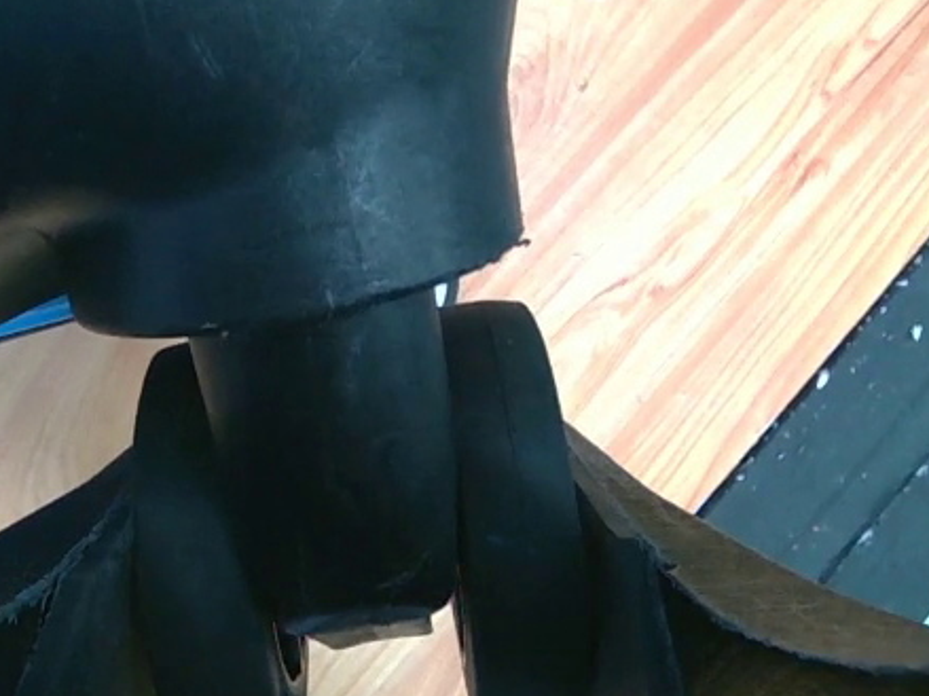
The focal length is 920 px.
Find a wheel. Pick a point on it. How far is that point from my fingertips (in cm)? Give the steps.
Where the fingertips would meet: pixel (371, 427), depth ≈ 14.9 cm
Wheel: pixel (523, 608), depth ≈ 10.6 cm
Forward = object depth - fingertip depth = 10.6 - 14.9 = -4.3 cm
Right of the fingertips ≈ 1.8 cm
Down from the fingertips ≈ 1.6 cm
Distance = sqrt(forward^2 + right^2 + down^2) = sqrt((-4.3)^2 + 1.8^2 + 1.6^2) = 4.9 cm
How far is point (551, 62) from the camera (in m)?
0.295
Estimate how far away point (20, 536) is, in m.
0.090
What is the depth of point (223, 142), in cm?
8.7
